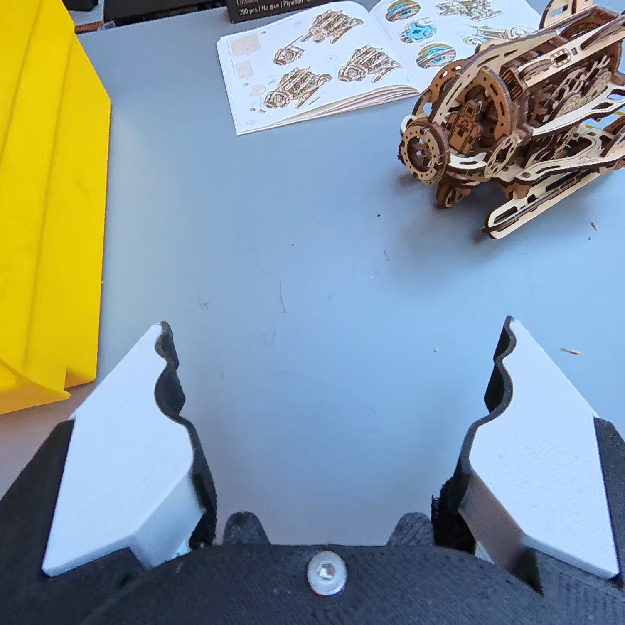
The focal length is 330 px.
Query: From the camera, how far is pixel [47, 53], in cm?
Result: 23.1 cm.
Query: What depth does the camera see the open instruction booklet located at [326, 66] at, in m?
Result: 0.305 m.
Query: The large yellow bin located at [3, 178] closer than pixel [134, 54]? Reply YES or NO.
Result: YES.
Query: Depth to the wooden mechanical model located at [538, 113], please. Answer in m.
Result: 0.176 m.
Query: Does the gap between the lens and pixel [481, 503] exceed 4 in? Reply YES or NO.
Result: NO.
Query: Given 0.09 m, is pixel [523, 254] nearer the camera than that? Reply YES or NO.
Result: NO.
